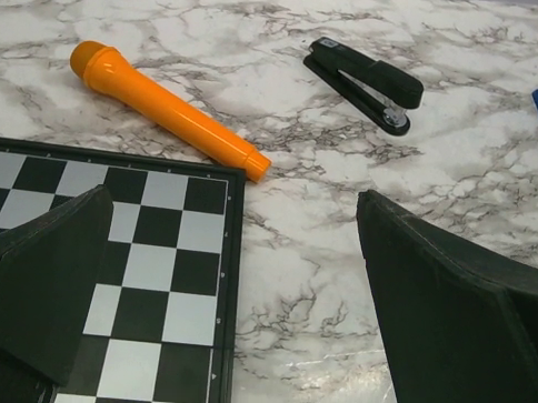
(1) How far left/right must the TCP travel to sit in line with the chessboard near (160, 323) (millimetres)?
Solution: Left: 58 millimetres.
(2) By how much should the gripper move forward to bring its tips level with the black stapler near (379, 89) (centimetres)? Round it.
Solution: Approximately 27 centimetres.
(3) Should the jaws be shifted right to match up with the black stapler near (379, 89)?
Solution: Yes.
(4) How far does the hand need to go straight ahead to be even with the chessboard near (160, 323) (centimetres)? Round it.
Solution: Approximately 2 centimetres.
